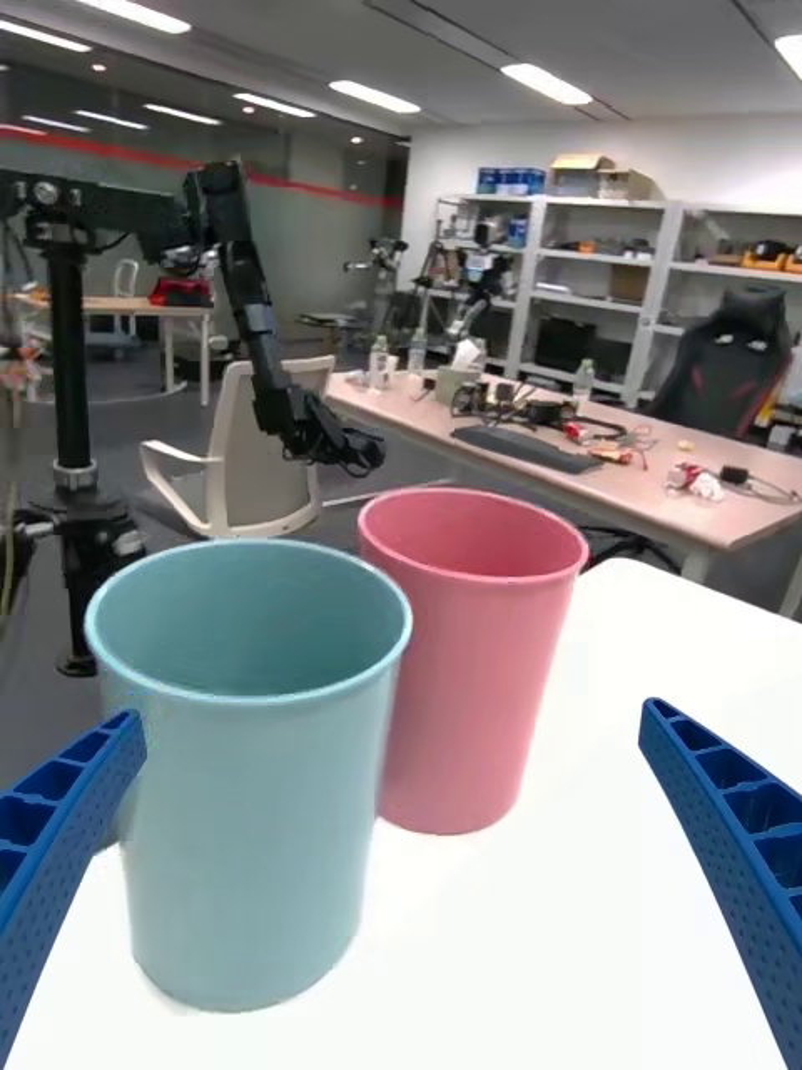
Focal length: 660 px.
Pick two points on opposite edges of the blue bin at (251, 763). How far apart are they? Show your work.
Real size ≈ 26.8 cm
Edges: (236, 539), (302, 992)
Apparent size = √((302 - 236)² + (992 - 539)²) = 458 px
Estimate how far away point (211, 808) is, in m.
0.295
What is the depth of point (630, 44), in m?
4.906
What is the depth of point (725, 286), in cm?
631.1
